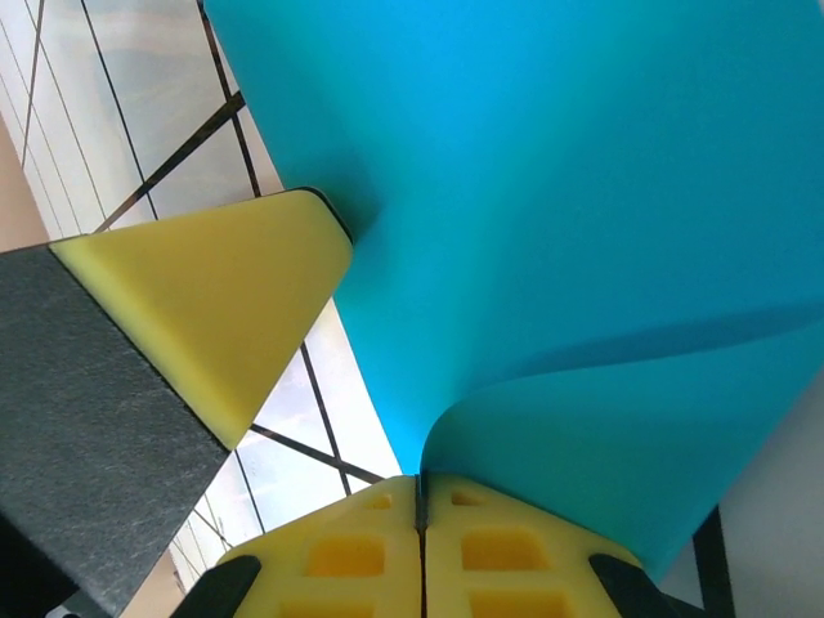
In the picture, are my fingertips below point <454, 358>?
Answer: yes
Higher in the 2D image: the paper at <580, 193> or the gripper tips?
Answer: the paper at <580, 193>
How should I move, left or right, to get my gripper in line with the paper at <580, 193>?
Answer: right
